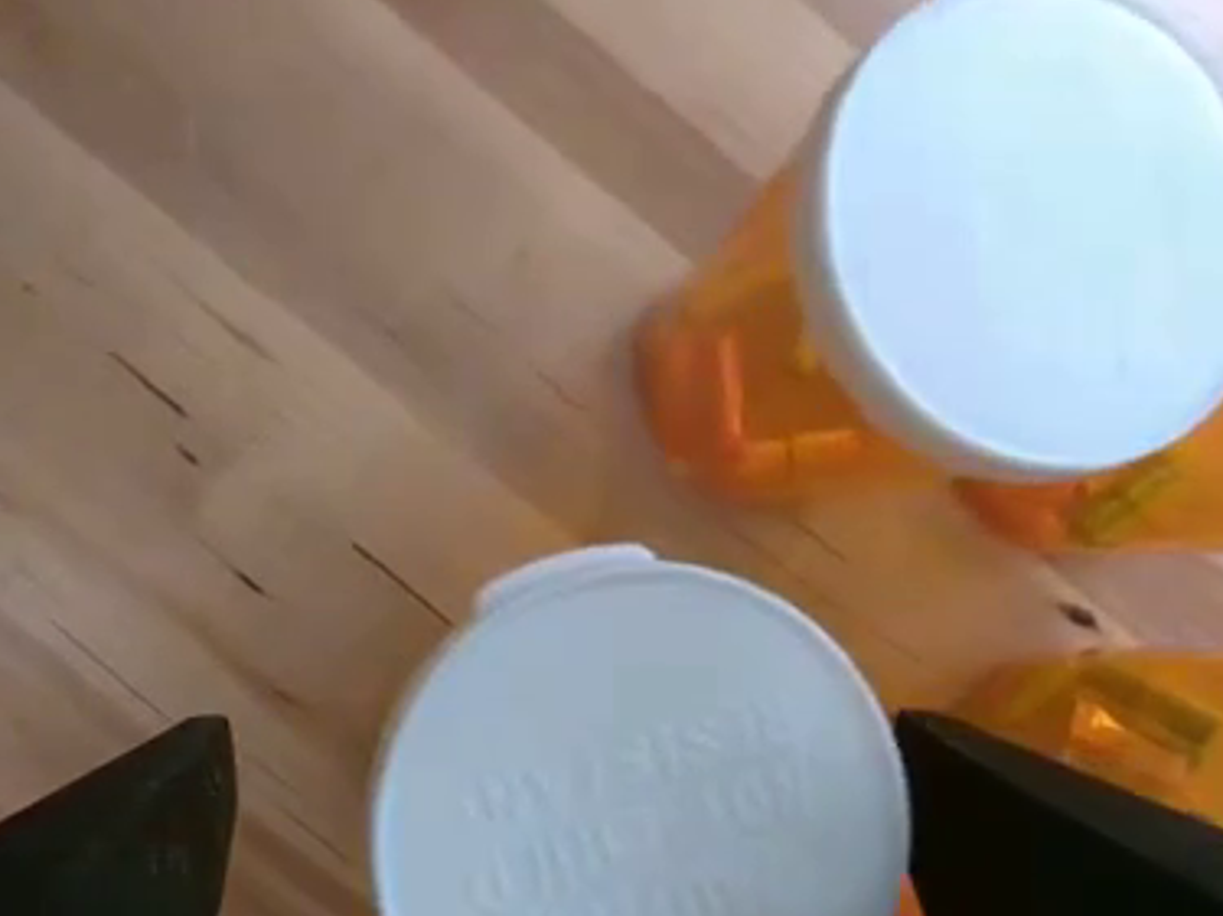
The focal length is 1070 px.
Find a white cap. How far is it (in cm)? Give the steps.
Pixel: (640, 803)
Edges: (382, 761), (891, 915)
Size in pixels = √((891 − 382)² + (915 − 761)²) = 532 px
Physical size ≈ 4.5 cm
Depth = focal length × physical size ÷ size in pixels = 1070 × 4.5 ÷ 532 = 9.1 cm
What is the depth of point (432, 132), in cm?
15.3
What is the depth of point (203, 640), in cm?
14.7
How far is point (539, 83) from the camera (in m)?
0.156
